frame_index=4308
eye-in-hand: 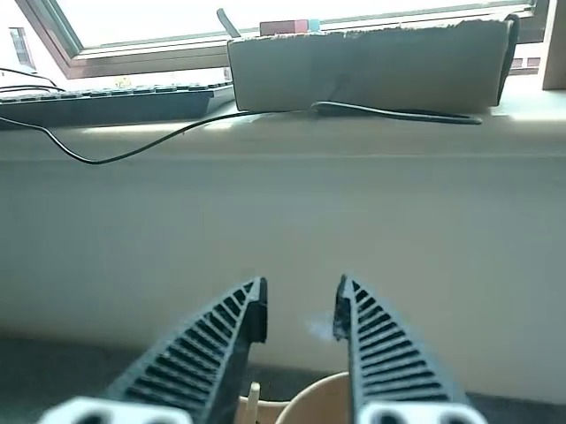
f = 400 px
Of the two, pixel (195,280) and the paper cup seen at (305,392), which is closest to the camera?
the paper cup seen at (305,392)

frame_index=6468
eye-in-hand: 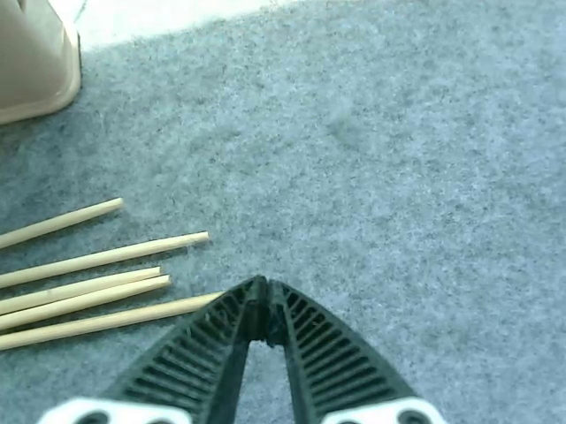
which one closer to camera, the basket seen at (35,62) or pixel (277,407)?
pixel (277,407)

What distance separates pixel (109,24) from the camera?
23.8 cm

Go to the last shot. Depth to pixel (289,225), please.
17.9 cm

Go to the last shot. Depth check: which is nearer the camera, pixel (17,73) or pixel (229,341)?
pixel (229,341)

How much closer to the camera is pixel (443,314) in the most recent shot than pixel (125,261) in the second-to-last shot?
26.1 cm

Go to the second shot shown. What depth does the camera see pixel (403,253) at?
17.1 cm

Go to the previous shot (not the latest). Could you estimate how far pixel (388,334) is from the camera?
9.8 cm

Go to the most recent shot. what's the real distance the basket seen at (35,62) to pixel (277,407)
19.1 cm

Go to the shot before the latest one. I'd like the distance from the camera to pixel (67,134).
32.5 cm

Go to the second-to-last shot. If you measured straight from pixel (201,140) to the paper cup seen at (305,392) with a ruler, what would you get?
19.8 cm

